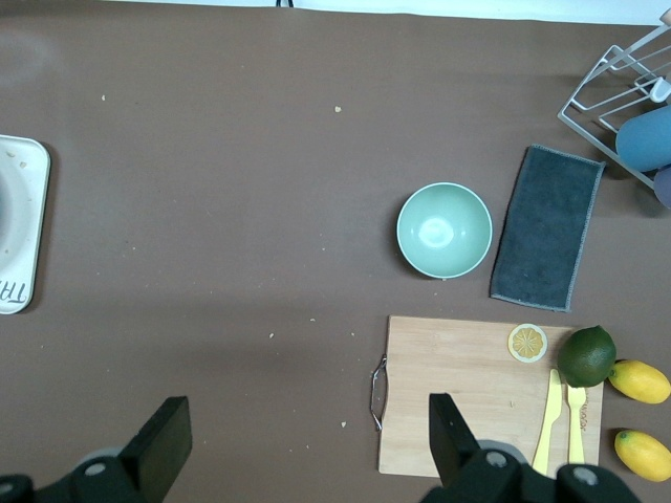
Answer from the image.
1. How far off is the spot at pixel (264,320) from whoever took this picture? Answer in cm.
61.1 cm.
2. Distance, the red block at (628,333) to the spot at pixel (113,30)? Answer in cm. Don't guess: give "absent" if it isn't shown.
absent
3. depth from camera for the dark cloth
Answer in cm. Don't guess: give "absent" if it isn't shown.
61.0 cm.
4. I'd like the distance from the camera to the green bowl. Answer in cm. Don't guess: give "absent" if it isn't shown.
60.1 cm.
